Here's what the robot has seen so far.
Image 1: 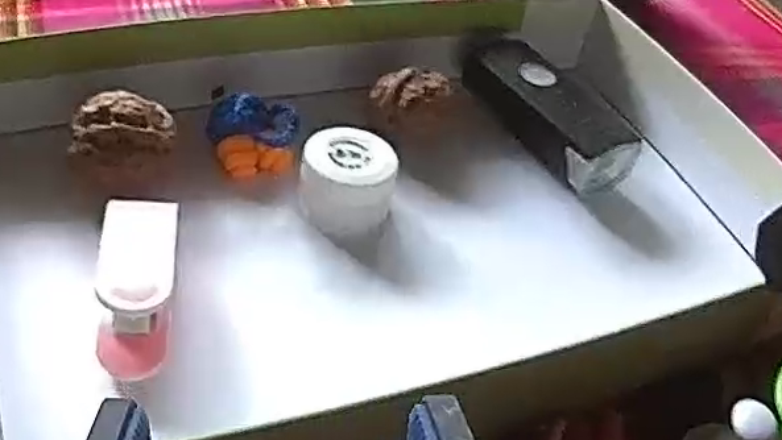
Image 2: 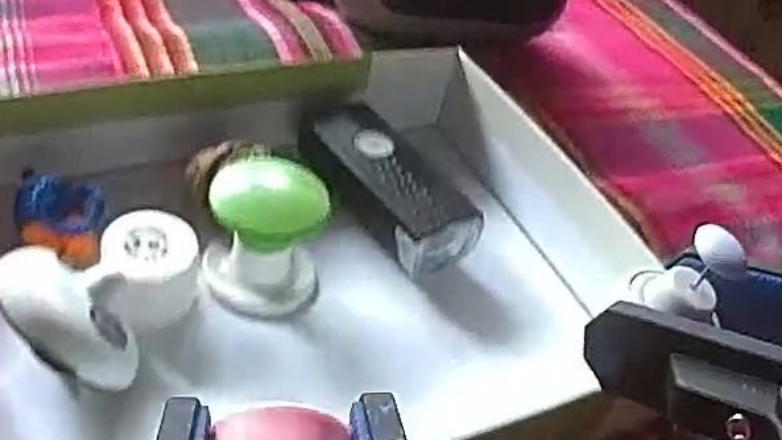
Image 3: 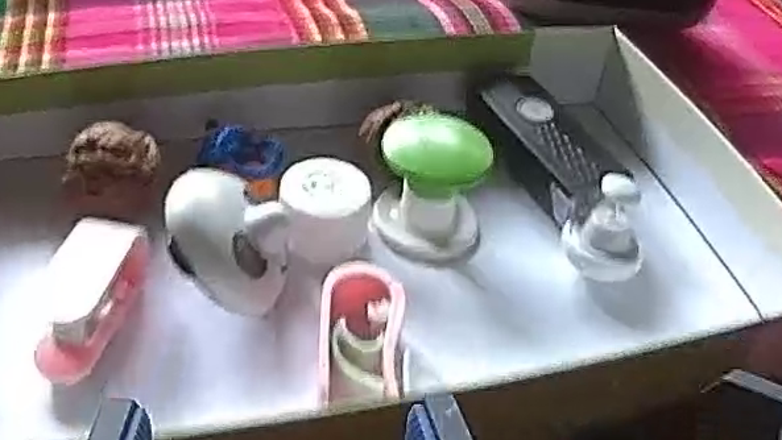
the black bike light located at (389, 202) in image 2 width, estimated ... 1.2 inches
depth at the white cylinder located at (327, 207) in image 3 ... 9.0 inches
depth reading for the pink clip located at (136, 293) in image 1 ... 6.9 inches
